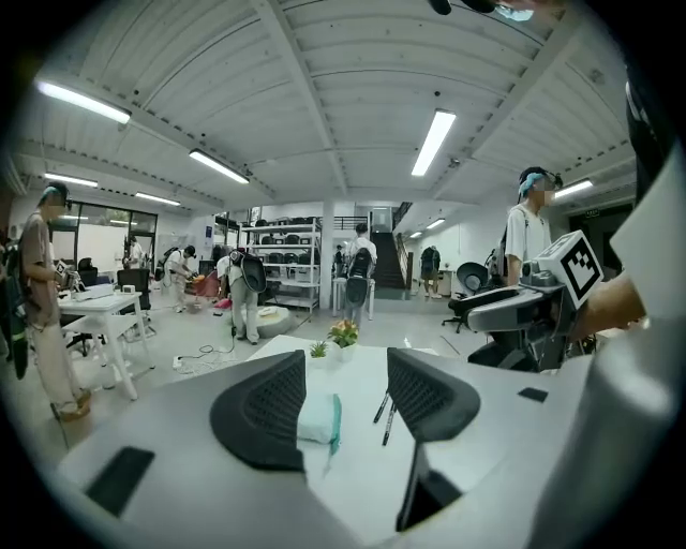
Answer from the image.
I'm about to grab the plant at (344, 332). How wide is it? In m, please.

The plant at (344, 332): about 0.092 m.

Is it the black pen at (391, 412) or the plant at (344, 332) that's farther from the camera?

That's the plant.

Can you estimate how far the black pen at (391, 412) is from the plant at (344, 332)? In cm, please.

Looks like 28.1 cm.

